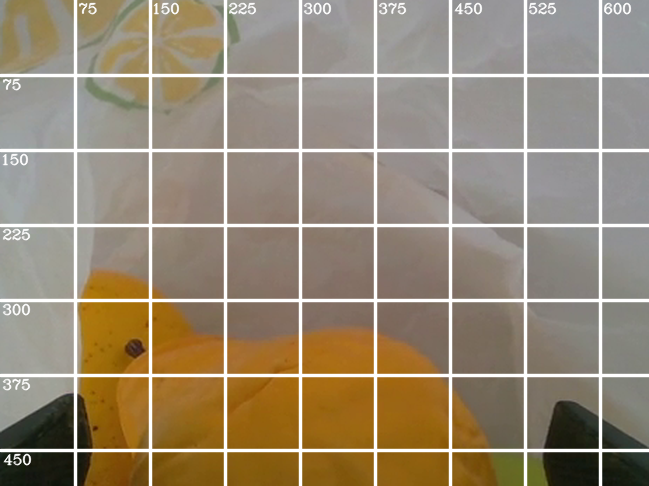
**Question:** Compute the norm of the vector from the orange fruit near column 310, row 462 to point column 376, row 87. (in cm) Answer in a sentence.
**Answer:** It comes to 21.7 centimetres.

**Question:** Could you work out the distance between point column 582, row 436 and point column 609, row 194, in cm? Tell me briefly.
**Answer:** Approximately 15.5 centimetres.

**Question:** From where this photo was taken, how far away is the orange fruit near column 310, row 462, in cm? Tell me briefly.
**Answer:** Roughly 8.4 centimetres from the viewpoint.

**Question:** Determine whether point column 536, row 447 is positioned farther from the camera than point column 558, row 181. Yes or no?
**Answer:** no

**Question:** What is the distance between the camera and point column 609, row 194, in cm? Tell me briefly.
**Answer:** Estimated at 21.5 centimetres.

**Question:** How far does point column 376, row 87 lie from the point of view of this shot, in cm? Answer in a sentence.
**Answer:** It's about 26.9 centimetres away.

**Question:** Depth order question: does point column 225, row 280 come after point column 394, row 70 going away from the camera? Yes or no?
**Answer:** no

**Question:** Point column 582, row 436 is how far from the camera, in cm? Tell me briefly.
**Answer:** Maybe 8.6 centimetres.

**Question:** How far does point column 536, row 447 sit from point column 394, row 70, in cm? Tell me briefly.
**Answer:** roughly 18.2 centimetres

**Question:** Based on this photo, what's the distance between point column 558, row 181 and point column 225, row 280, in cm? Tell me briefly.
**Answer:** 14.2 centimetres or so.

